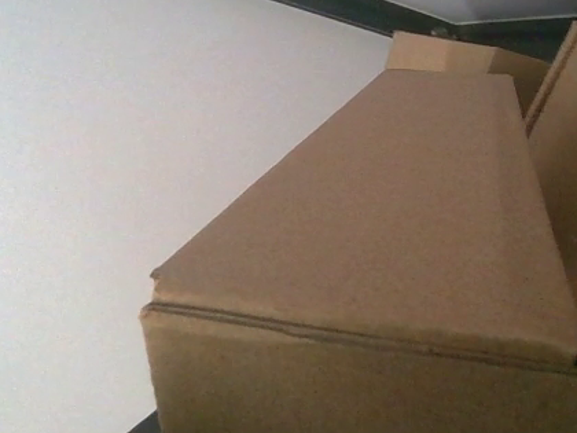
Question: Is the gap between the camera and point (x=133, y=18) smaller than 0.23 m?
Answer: no

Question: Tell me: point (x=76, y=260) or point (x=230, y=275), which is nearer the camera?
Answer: point (x=230, y=275)

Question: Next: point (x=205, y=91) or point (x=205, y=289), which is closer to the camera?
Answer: point (x=205, y=289)

